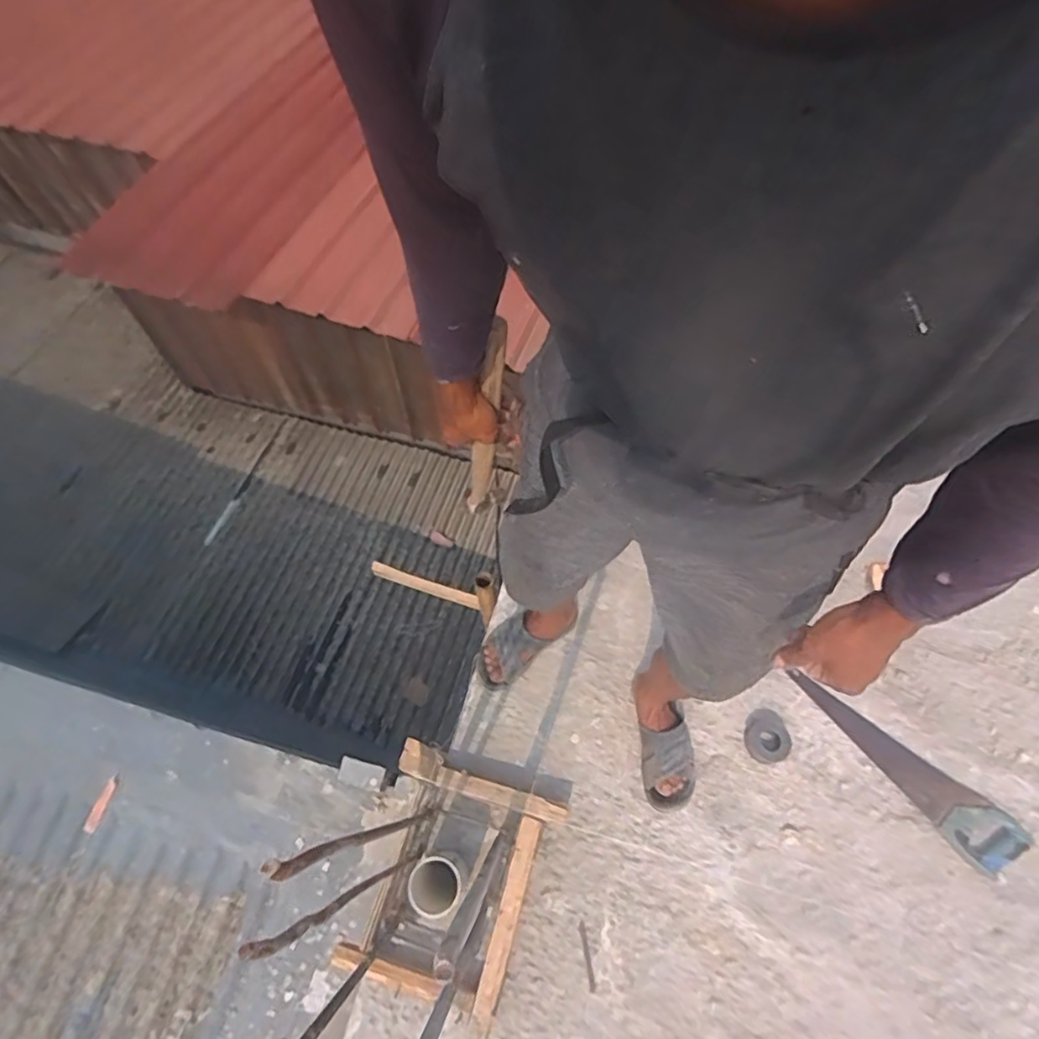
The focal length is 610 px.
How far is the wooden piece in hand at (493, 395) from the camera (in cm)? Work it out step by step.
Endpoints: (498, 317), (476, 511)
Physical size ~ 26.1 cm
Size in the image = sqrt((498 - 476)**2 + (511 - 317)**2) = 195 px
Distance from the camera = focal length * physical size / size in the image = 610 * 26.1 / 195 = 81.6 cm
